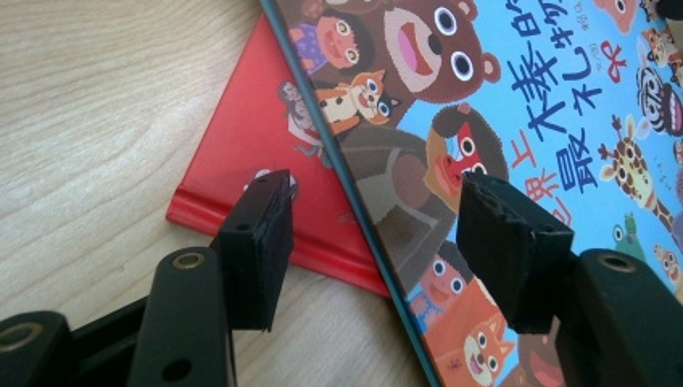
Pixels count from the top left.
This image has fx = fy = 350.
1. Say whether the red book seen at <258, 152> sits closer to the lens than the spot at pixel <598, 273> does.
No.
2. The spot at pixel <466, 281> or the spot at pixel <517, 218>: which one is farther away from the camera?
spot at pixel <466, 281>
3. Straight-line distance, the spot at pixel <277, 321> to the spot at pixel <319, 260>? Use centimeters. Digits only.
2.4
4. Tell me the distance from the viewpoint to the spot at pixel <319, 260>. Use centimeters. Digits only.
11.1
5. Find the depth of the spot at pixel <118, 305>. Use centimeters. Digits only.
9.5
